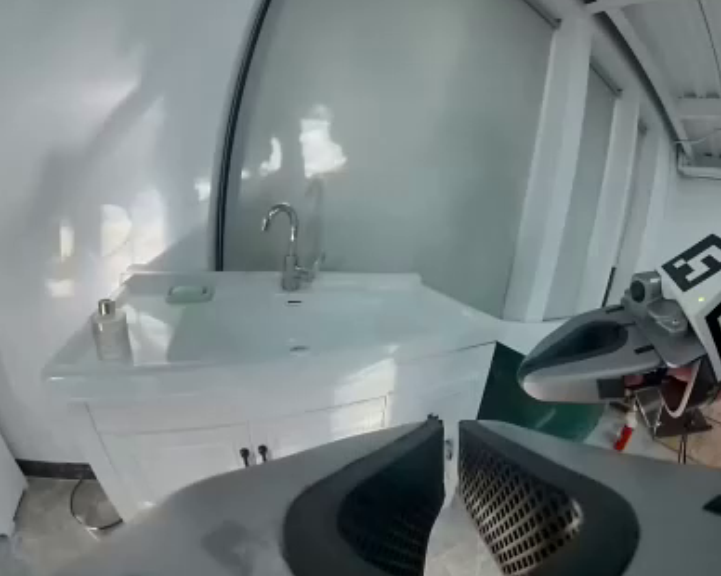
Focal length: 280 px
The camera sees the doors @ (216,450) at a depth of 51.3 centimeters.
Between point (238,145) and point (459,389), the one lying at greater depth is point (238,145).
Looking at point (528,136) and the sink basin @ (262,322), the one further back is point (528,136).
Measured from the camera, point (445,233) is 127.6 centimeters away.
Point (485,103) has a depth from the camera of 114.5 centimeters.
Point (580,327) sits 18.4 centimeters from the camera.
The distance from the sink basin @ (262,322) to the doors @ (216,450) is 31.0 centimeters.
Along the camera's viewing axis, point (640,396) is 13.6 centimeters out.
